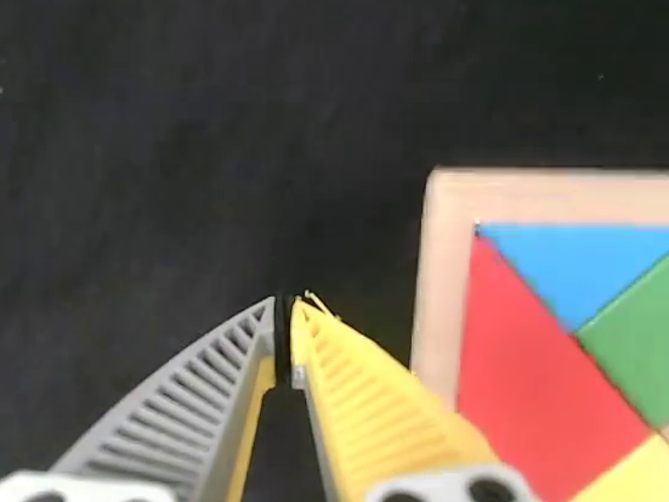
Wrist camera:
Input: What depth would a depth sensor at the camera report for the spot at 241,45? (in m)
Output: 0.116 m
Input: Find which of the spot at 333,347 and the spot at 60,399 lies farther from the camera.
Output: the spot at 60,399
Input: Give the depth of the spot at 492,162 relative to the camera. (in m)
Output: 0.127 m
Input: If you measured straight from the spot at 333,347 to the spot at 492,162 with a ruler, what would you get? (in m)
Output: 0.056 m
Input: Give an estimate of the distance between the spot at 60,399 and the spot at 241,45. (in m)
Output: 0.094 m
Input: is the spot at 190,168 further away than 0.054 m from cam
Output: yes
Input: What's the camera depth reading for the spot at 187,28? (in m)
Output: 0.114 m
